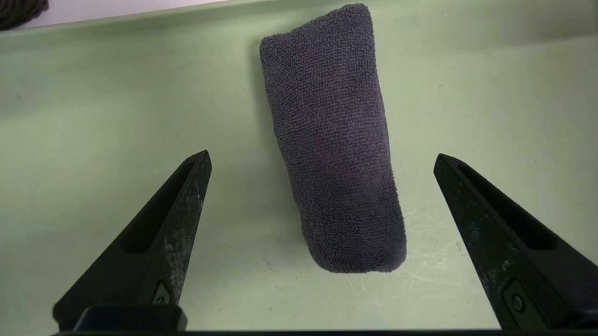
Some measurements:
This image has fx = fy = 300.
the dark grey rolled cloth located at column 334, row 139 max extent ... 11.5 cm
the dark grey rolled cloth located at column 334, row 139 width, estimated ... 5.0 cm
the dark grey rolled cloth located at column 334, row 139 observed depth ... 12.7 cm
